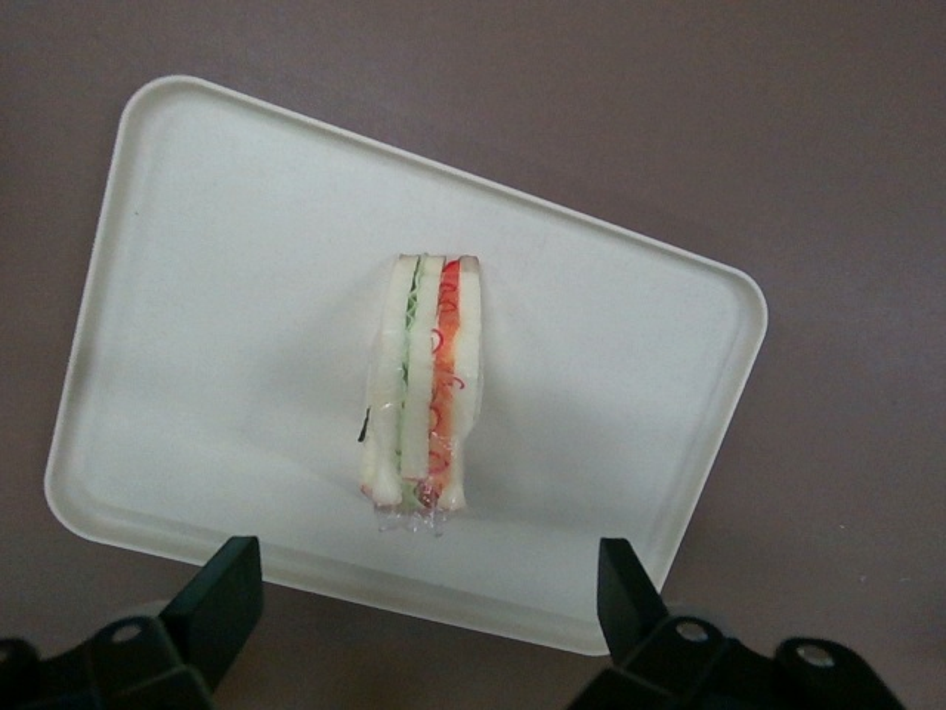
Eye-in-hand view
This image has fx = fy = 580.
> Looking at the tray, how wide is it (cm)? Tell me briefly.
Just about 26.8cm.
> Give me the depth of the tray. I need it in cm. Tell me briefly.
Looks like 32.2cm.
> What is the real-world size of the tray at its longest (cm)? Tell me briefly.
Looks like 38.2cm.
